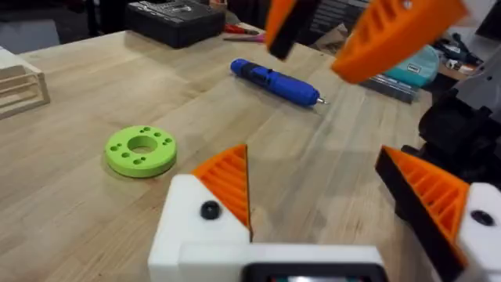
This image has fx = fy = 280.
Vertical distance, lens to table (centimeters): 27.9
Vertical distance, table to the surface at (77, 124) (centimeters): 0.0
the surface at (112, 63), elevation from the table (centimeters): 0.0
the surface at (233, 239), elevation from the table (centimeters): 18.7
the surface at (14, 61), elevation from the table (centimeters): 5.2
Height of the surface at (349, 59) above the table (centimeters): 23.2
